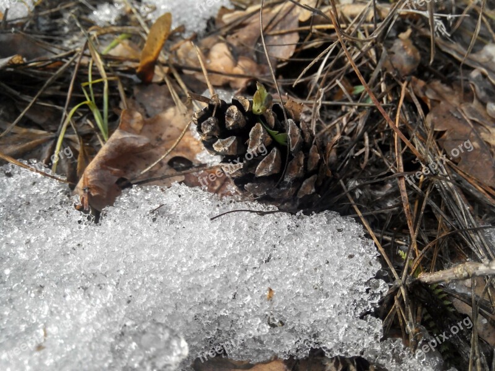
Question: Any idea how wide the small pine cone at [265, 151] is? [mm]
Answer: 33

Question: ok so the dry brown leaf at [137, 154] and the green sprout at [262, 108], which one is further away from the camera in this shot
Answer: dry brown leaf

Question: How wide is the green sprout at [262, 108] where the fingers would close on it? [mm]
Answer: 6

